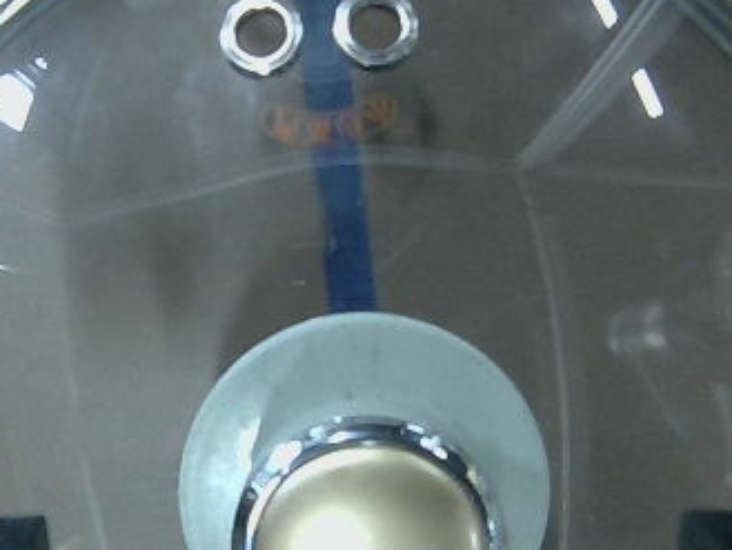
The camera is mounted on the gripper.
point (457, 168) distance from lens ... 222mm
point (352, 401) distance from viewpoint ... 172mm
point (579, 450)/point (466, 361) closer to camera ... point (466, 361)
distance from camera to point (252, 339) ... 225mm
